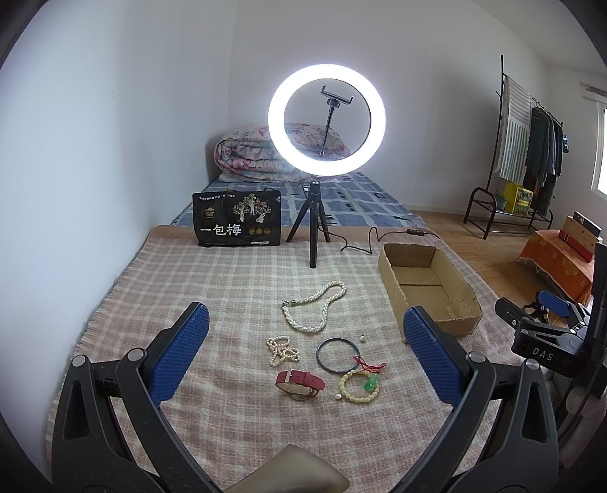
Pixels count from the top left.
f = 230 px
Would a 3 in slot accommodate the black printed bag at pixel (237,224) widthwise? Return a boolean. false
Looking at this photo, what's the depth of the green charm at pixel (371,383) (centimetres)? approximately 29.1 cm
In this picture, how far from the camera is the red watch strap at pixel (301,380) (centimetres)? approximately 25.0 cm
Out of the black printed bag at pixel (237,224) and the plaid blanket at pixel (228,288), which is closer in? the plaid blanket
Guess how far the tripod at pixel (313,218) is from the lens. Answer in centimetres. approximately 56.2 cm
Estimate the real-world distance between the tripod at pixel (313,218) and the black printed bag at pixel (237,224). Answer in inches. approximately 7.9 in
